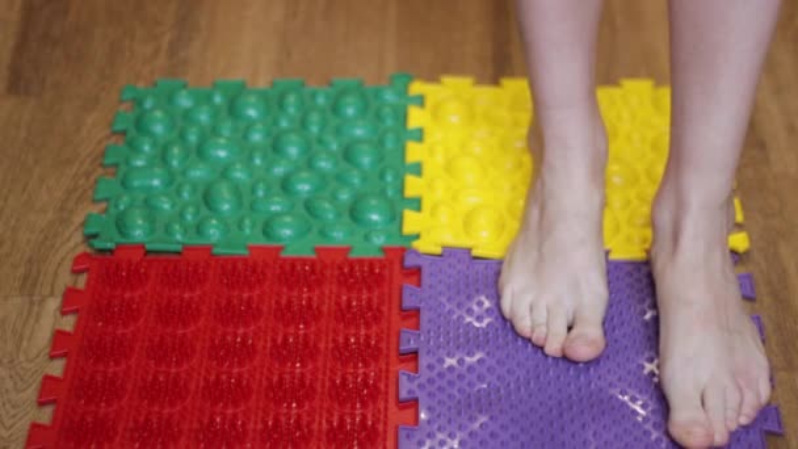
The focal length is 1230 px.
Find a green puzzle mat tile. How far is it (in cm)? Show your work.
Location: (257, 168)
Endpoints: (97, 181), (415, 168)
Size in the image = √((415 − 97)² + (181 − 168)²) = 318 px
Actual size ≈ 25.5 cm
Distance = focal length × actual size / size in the image = 1230 × 25.5 / 318 = 98.6 cm
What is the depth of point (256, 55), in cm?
109.2
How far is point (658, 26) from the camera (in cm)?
109.3
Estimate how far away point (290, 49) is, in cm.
109.8
